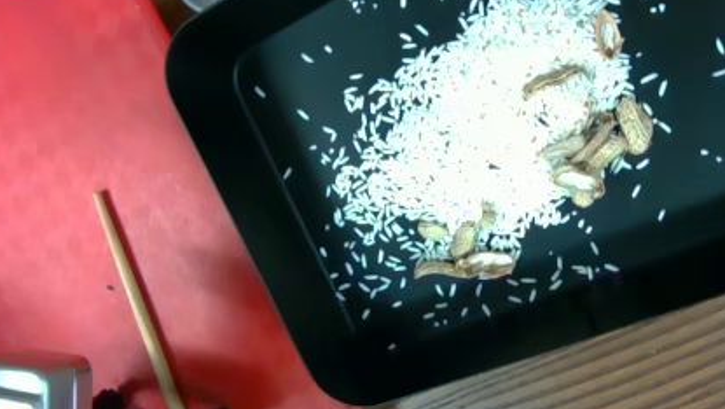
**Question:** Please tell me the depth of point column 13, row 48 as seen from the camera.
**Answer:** Roughly 32.5 centimeters.

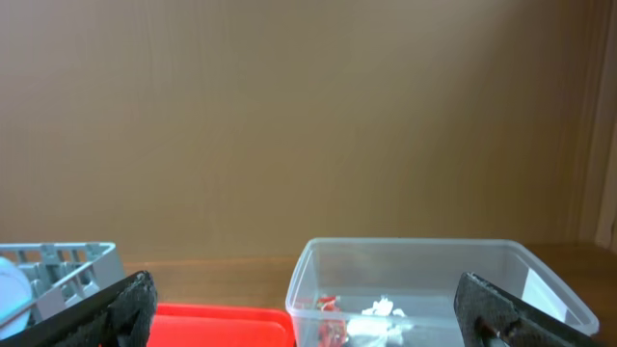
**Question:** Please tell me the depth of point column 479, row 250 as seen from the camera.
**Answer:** Roughly 45.4 centimeters.

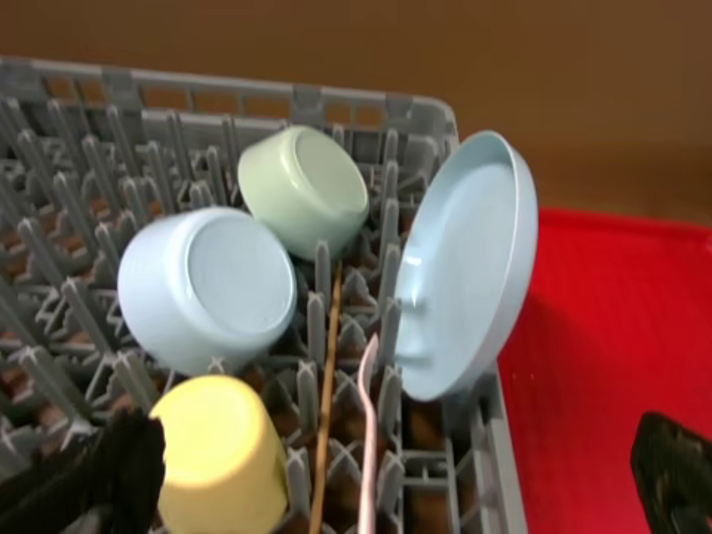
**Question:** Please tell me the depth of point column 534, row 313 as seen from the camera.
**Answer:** Roughly 43.2 centimeters.

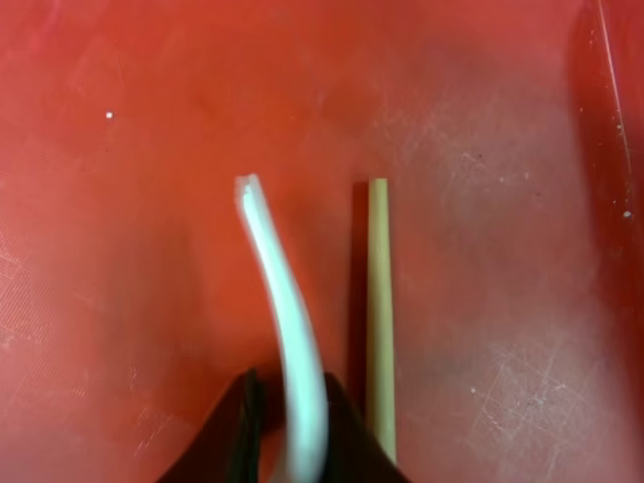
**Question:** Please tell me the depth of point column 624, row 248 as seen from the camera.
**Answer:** Roughly 12.4 centimeters.

